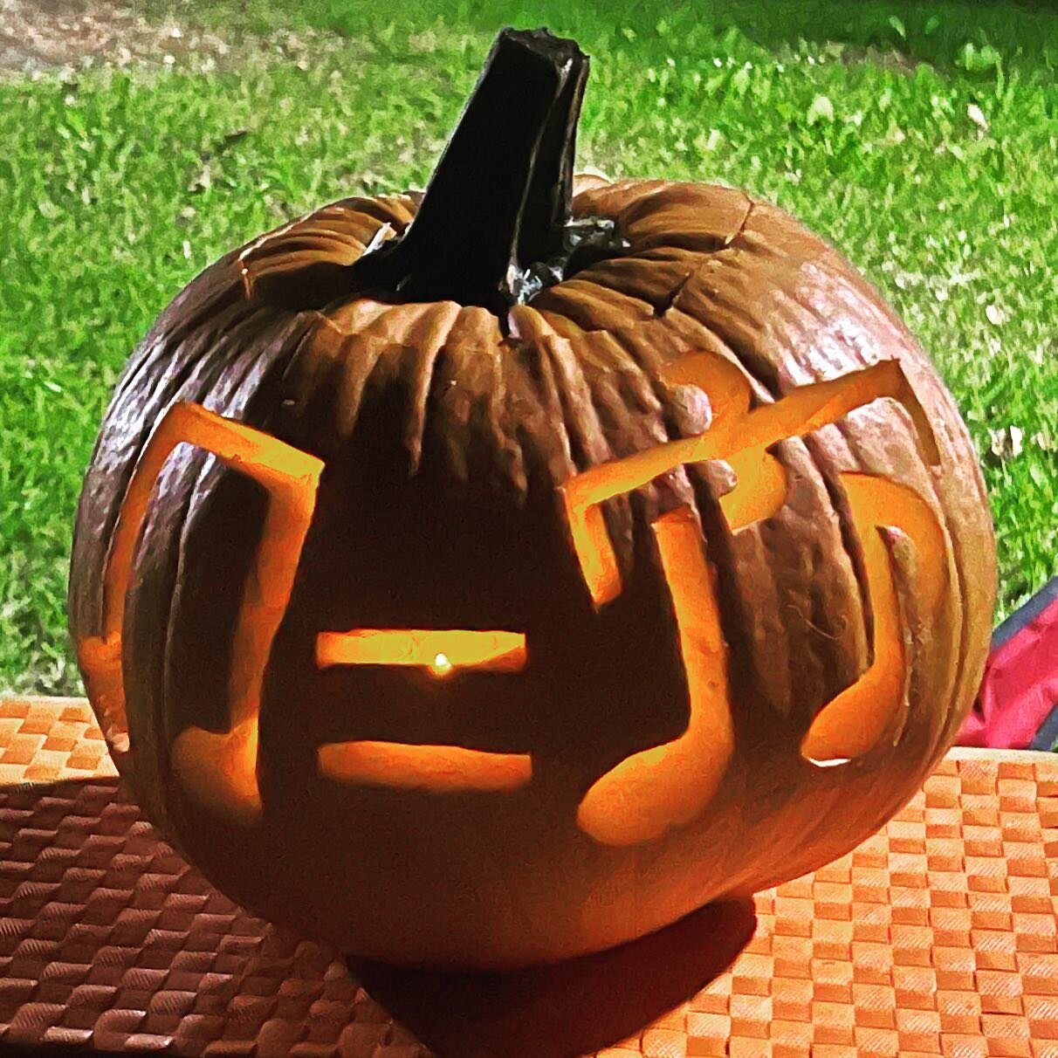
greater camera distance (pixel (862,875), the carved pumpkin located at (527,552)): pixel (862,875)
pixel (243,536) depth from viewpoint: 69.1 centimetres
the black pumpkin stem located at (499,188) distance from viewpoint: 72.0 centimetres
